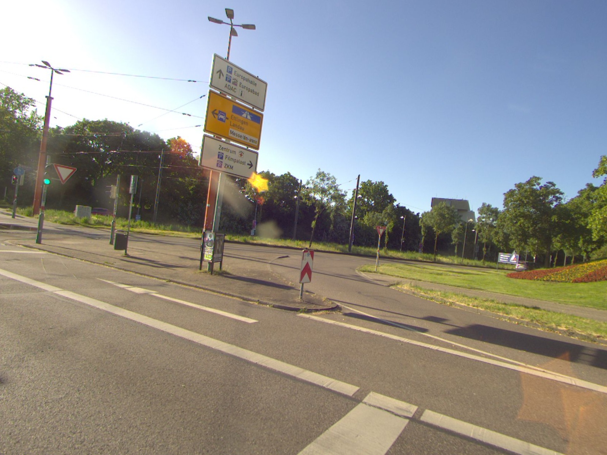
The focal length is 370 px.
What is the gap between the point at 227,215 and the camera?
217ft

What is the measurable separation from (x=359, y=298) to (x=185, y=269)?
5.82 m

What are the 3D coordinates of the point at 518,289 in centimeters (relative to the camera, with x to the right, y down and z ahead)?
(1267, 349, 2167)

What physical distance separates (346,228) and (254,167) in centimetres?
6800

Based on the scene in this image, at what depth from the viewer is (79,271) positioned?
1008 centimetres

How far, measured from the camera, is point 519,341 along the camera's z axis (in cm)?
781

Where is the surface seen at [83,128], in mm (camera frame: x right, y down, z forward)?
(-33173, -14380, 57695)

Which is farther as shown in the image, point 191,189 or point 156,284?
point 191,189

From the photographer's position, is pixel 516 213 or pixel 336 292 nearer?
pixel 336 292

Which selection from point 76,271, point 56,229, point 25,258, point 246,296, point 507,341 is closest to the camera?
point 507,341

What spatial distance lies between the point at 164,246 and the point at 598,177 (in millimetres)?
24085

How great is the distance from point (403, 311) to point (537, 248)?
36162 mm

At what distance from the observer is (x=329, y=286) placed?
13304 millimetres

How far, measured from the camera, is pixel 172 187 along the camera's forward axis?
181 feet

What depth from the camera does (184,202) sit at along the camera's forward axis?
63.5 meters

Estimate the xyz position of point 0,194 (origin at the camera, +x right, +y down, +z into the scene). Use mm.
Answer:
(-49660, -5232, 62764)

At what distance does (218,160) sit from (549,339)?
9919 millimetres

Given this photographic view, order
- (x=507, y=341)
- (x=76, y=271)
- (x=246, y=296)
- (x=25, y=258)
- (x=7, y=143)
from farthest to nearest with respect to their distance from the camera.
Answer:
(x=7, y=143) → (x=25, y=258) → (x=76, y=271) → (x=246, y=296) → (x=507, y=341)

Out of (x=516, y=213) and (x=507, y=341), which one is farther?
(x=516, y=213)

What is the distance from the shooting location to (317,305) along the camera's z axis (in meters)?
8.76

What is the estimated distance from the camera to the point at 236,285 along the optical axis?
10316 mm

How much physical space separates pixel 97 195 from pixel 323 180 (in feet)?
116

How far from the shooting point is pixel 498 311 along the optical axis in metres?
11.0
